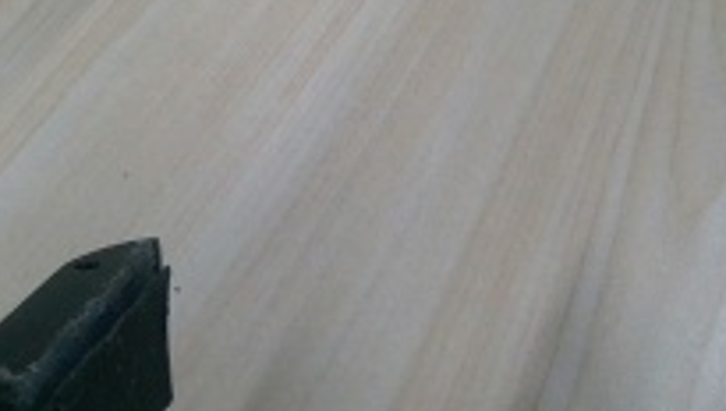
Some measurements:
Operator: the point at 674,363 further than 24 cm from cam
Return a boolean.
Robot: false
